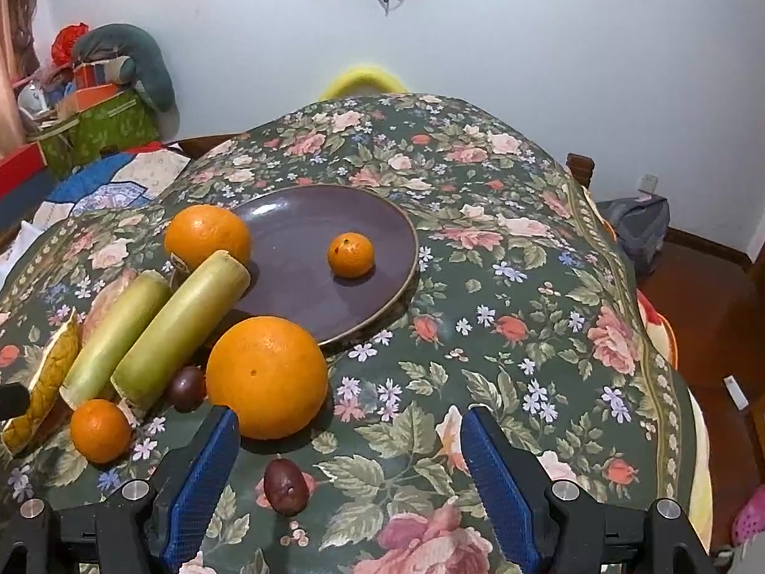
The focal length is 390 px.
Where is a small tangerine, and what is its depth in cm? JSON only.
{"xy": [351, 254], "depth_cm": 26.2}
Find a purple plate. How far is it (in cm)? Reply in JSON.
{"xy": [297, 279], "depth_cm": 28.7}
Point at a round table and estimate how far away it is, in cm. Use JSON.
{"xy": [484, 379], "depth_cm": 21.3}
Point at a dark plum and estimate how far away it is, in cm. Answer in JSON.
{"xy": [286, 485], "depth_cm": 16.0}
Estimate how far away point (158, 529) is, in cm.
6.0
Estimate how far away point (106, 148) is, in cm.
101.2
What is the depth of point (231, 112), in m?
1.45
